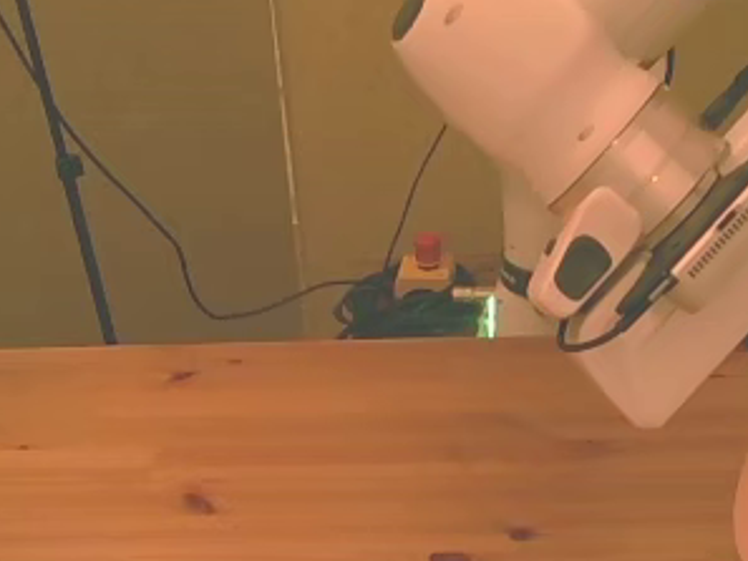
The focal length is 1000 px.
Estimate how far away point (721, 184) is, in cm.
51.3
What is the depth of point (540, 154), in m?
0.51
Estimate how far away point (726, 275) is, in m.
0.53
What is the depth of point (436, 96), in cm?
51.8
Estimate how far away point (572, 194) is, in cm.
51.0
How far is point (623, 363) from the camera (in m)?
0.53
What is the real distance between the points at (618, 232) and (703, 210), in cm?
4.6
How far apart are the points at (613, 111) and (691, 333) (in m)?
0.12
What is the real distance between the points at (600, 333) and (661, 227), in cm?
6.2
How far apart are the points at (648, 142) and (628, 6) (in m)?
0.08
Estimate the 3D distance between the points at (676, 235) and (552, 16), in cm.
12.5
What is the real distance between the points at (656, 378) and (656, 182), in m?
0.10
